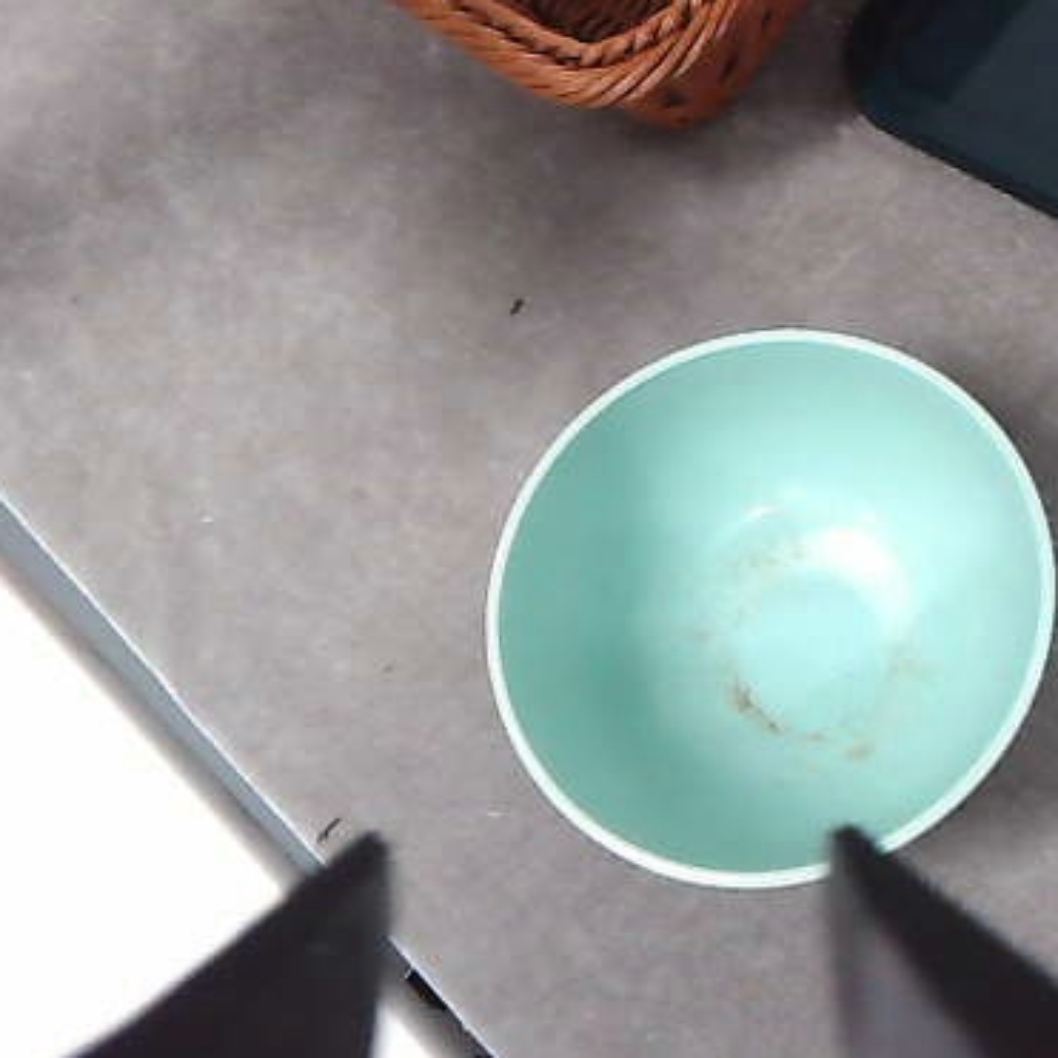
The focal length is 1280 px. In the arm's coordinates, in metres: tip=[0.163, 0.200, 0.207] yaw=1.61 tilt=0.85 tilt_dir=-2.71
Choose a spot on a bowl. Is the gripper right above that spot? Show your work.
Bowl: pixel (771, 603)
Spot straight below the gripper: (932, 1002)
Offset right in the picture ≈ -0.029 m
Offset up in the picture ≈ 0.094 m
Picture right, in the arm's axes = (cos(yaw), sin(yaw)) = (cos(1.61), sin(1.61)) = (-0.039, 0.999)
Picture up, in the arm's axes = (-sin(yaw), cos(yaw)) = (-0.999, -0.039)
Move = offset right × picture right + offset up × picture up = -0.029 × (-0.039, 0.999) + 0.094 × (-0.999, -0.039) = (-0.093, -0.033) m
New position = tip + move = (0.163, 0.200) + (-0.093, -0.033) = (0.070, 0.167) m
Length of the move = √((-0.093)² + (-0.033)²) = 0.099 m
Lined up (within 0.02 m)? 0.099 ≥ 0.02, so no
